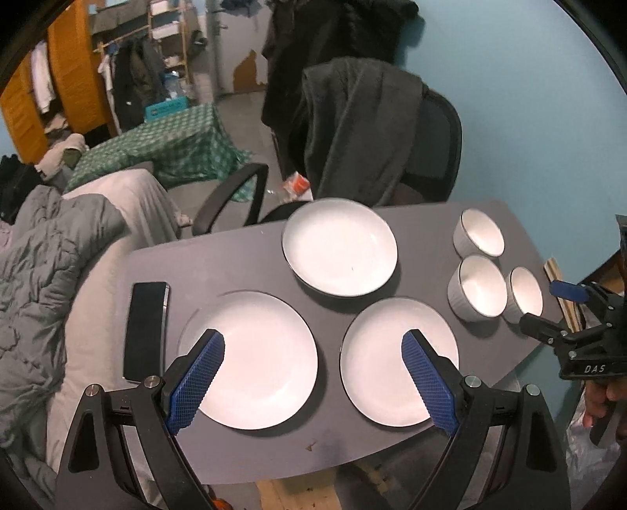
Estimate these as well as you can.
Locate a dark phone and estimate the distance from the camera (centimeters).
[145, 330], 25 centimetres
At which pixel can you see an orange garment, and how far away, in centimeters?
Not in the image
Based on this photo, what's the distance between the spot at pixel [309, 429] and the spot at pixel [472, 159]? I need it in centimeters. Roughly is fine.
Roughly 74 centimetres
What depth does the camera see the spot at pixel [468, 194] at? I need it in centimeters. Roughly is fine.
Roughly 60 centimetres
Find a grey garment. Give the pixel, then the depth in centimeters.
[361, 129], 43 centimetres
